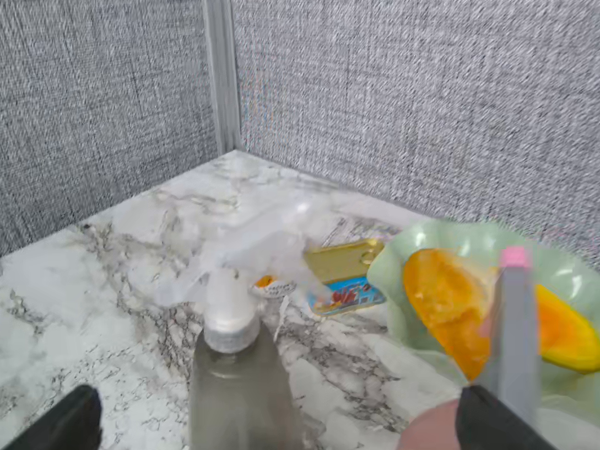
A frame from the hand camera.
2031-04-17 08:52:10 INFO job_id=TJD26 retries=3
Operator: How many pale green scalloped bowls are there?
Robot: One
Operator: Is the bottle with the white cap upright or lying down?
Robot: Upright
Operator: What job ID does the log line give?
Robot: The job ID in the log line is TJD26.
Operator: Relative to the gripper's current aim, how far over and up or down is the smoky grey bottle near (x=247, y=423)?
Robot: The horizontal and vertical correction to target the smoky grey bottle near (x=247, y=423) is 0.8 in left and 4.4 in down.
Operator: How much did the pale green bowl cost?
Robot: Can't tell from the photo
Operator: How far into the scene is the grey-and-pink nozzle near (x=513, y=337), counting from the camera?
Robot: Measured from the camera, the grey-and-pink nozzle near (x=513, y=337) is 6.6 in away.
